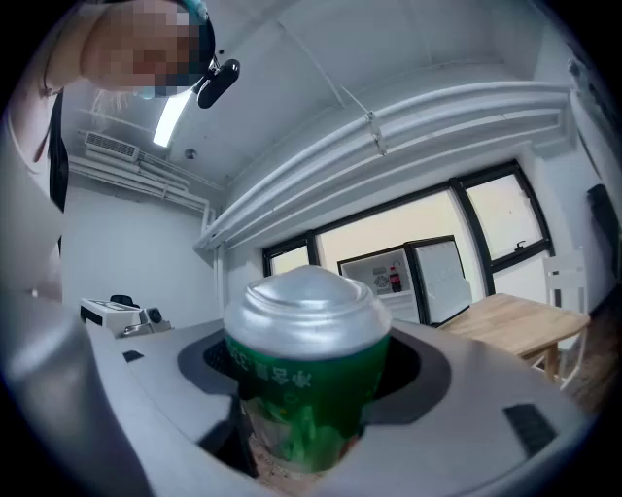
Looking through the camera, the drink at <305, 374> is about 0.06 m away.
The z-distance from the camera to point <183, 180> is 1.97 m.
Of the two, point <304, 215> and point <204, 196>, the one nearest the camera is point <304, 215>.
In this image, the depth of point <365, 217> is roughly 1.58 m.
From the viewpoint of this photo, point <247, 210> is 1.67 m away.
